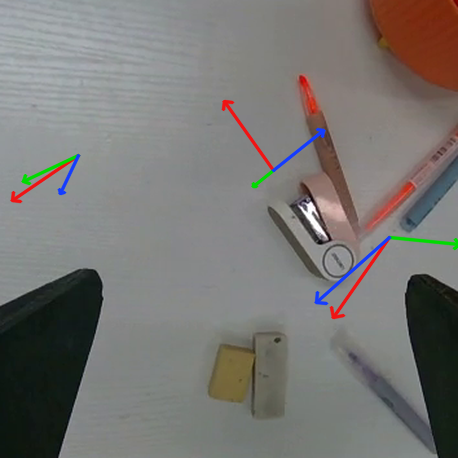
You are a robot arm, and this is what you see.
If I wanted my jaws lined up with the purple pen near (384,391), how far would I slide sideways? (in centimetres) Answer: 8 cm right
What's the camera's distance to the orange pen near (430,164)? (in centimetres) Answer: 35 cm
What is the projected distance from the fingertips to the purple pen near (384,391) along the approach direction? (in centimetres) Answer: 5 cm
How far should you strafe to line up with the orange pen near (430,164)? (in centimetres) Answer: 12 cm right
